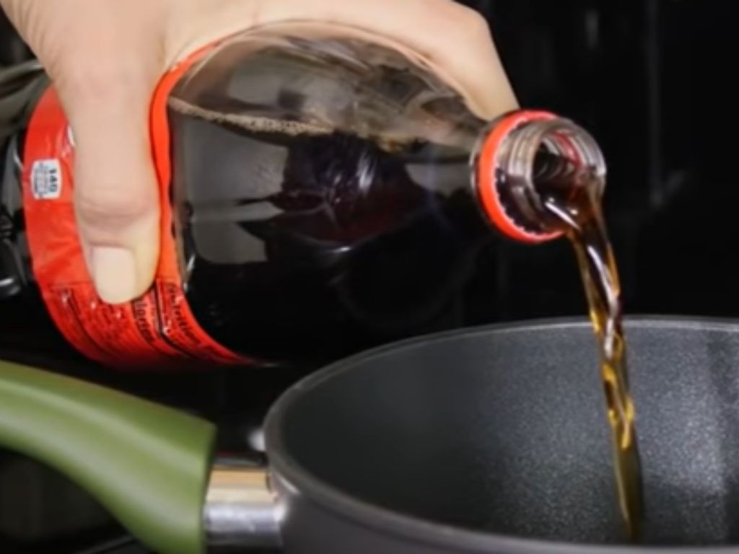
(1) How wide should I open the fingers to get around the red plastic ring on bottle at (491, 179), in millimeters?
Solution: 28 mm
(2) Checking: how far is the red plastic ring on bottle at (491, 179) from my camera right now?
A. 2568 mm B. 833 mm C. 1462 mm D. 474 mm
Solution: D. 474 mm
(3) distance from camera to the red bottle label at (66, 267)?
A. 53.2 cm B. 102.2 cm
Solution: A. 53.2 cm
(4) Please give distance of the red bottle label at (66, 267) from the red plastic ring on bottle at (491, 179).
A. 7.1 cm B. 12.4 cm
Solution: B. 12.4 cm
